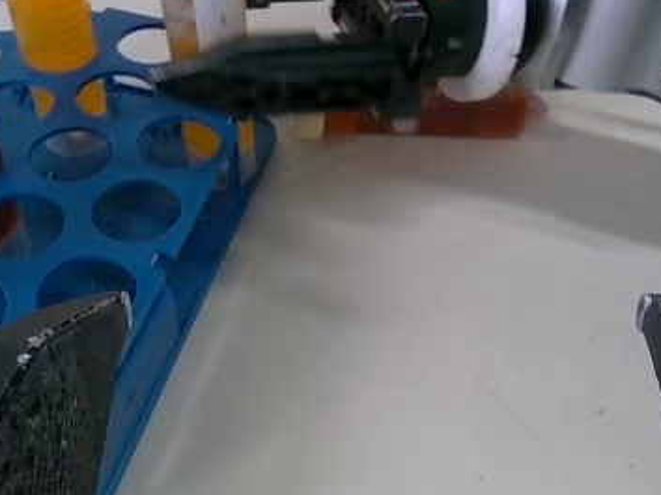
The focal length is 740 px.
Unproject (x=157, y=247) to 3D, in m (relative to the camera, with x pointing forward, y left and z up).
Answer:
(0.221, 0.052, 0.000)

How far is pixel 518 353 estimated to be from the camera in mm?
262

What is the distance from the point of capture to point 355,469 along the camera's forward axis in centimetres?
22.7

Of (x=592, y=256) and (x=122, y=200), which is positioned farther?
(x=592, y=256)

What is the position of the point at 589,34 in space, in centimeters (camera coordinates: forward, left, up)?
(26.0, -9.0, 7.4)

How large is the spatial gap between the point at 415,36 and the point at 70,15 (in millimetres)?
126

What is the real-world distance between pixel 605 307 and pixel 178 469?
167 mm

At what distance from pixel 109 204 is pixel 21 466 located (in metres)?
0.180

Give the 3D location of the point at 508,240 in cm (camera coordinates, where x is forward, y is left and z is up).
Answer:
(29.9, -7.2, 0.3)

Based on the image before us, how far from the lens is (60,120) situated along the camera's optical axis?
0.259 meters

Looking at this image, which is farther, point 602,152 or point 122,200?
point 602,152

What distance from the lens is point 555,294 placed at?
0.282 metres

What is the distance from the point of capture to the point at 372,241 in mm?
293

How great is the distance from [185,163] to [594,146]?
0.195 m

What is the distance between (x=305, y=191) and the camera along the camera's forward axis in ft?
1.012

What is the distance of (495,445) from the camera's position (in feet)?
0.777

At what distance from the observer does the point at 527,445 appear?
0.238 meters

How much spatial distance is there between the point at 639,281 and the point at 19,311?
225 mm

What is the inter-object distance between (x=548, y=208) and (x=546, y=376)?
3.37 inches

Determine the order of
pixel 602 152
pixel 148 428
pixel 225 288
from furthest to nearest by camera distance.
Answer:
pixel 602 152 > pixel 225 288 > pixel 148 428

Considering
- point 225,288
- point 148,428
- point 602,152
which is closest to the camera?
point 148,428

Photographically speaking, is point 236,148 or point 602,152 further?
point 602,152

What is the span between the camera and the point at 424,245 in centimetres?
29.3
